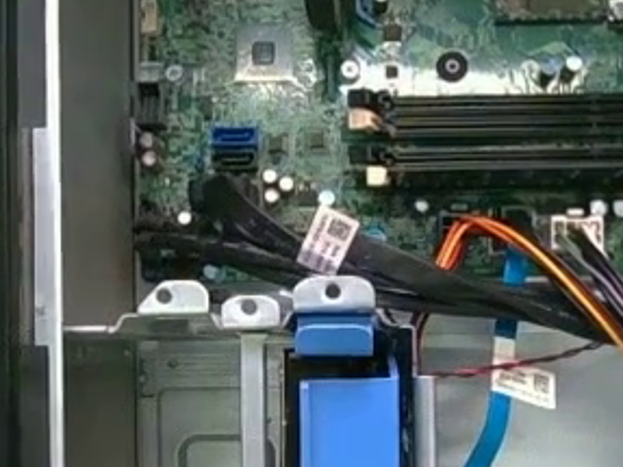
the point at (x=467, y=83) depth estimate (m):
0.334
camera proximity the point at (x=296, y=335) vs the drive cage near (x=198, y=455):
point at (x=296, y=335)
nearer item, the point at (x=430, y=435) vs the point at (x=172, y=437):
point at (x=430, y=435)
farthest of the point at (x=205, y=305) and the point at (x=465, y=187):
point at (x=465, y=187)
